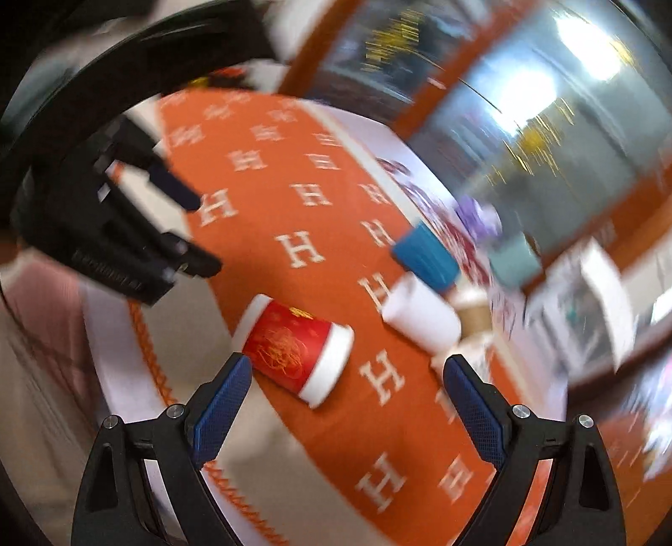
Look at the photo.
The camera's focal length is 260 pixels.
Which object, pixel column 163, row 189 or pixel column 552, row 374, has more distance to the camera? Pixel column 552, row 374.
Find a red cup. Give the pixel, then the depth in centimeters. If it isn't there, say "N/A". column 293, row 349, 17.9 cm
